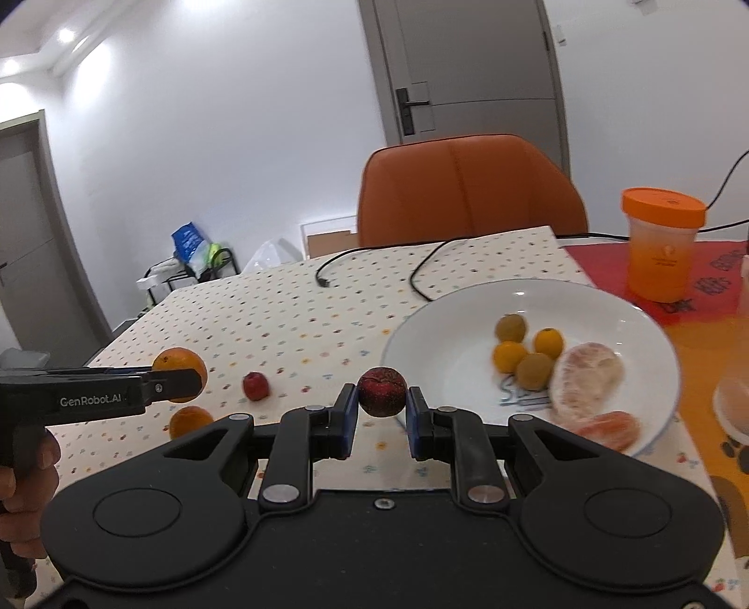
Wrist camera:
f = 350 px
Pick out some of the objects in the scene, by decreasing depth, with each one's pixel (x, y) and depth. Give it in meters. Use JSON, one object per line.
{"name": "blue plastic bag", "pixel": [192, 248], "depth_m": 1.758}
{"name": "gray door", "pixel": [453, 68], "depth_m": 1.323}
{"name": "brown leather chair", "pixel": [480, 185], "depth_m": 0.666}
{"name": "white plate", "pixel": [444, 349], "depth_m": 0.273}
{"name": "small yellow fruit", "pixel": [512, 327], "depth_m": 0.264}
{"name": "orange plastic jar", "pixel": [664, 225], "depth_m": 0.247}
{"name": "small yellow fruit", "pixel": [507, 355], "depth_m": 0.240}
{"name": "small yellow fruit", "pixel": [549, 341], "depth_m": 0.238}
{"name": "small yellow fruit", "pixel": [533, 373], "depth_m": 0.217}
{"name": "peeled citrus segment", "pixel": [586, 375], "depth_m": 0.204}
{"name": "peeled citrus segment", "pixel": [617, 430], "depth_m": 0.141}
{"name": "small brown fruit", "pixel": [382, 390], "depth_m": 0.129}

